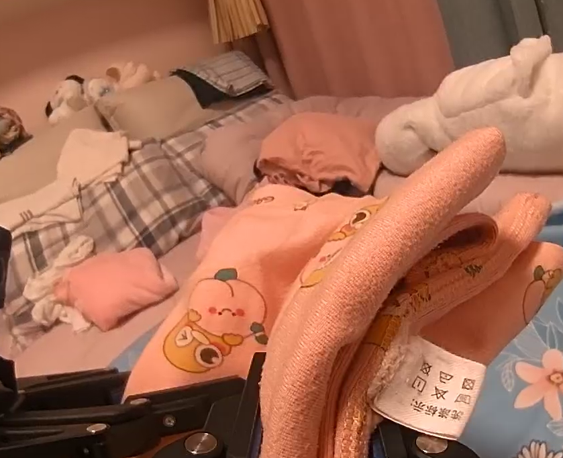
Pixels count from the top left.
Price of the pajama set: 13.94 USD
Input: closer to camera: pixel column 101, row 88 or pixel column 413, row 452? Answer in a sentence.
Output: Pixel column 413, row 452 is closer to the camera.
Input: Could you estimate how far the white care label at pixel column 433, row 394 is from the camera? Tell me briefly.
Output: Depth: 0.3 feet.
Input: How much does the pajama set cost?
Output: The pajama set costs 13.94 USD.
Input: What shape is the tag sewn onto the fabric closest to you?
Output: The tag is roughly rectangular.
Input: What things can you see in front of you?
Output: I can see a peach-coloured garment with cartoon prints, a bed with plaid bedding, pillows, stuffed toys, a rolled white fluffy item and other folded or crumpled fabrics.
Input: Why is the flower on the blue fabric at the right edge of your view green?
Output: The flower on the blue fabric isn't green; it has pink or peach petals.
